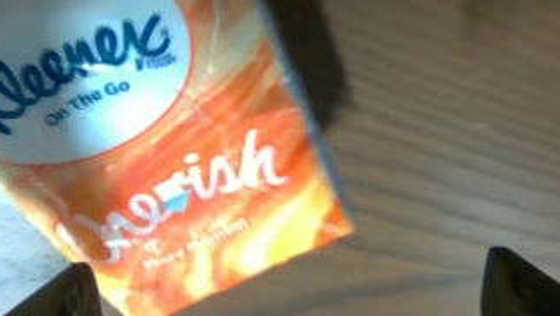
Compute the depth difference, the surface at (416, 27) minus the surface at (67, 75).
(A) 6.6 cm
(B) 3.2 cm
(C) 4.6 cm
(C)
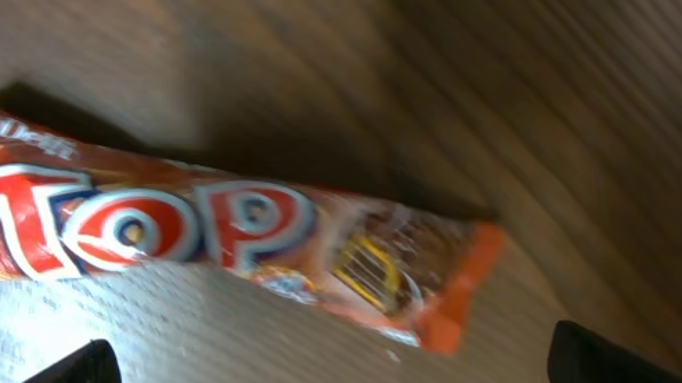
Compute the depth difference, the surface at (451, 67) minus the surface at (324, 215).
(A) 1.2 cm
(B) 2.7 cm
(C) 0.6 cm
(B)
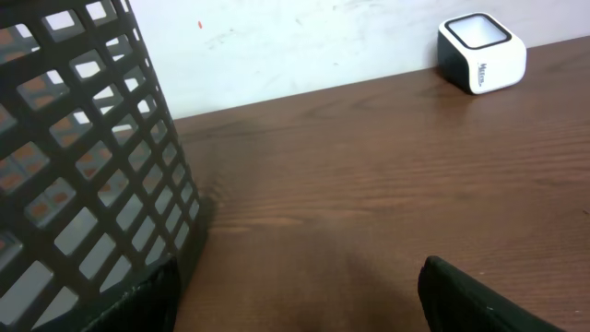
Compute the depth difference, the surface at (563, 190) minus the surface at (41, 297).
(A) 32.5 cm
(B) 49.5 cm
(C) 21.4 cm
(D) 14.1 cm
(D)
